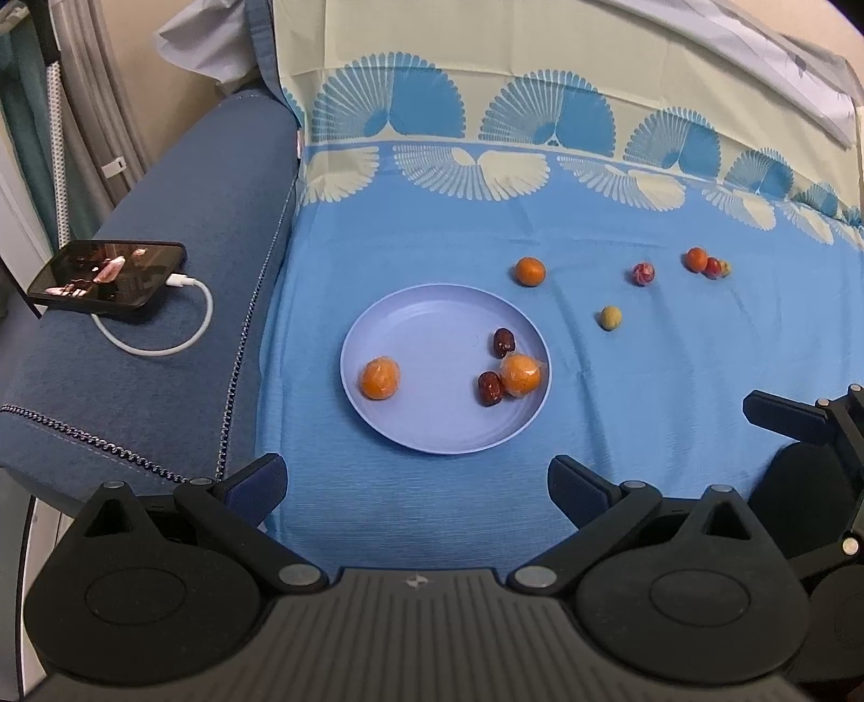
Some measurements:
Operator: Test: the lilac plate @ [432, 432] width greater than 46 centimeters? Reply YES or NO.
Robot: NO
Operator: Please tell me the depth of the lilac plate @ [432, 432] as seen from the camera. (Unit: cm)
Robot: Estimated at 36 centimeters.
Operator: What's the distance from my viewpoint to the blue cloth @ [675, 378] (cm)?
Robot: Looks like 39 centimeters.
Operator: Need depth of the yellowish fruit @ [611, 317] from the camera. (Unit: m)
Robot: It's about 0.42 meters away.
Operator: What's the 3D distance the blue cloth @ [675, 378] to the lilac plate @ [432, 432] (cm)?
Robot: Estimated: 28 centimeters.
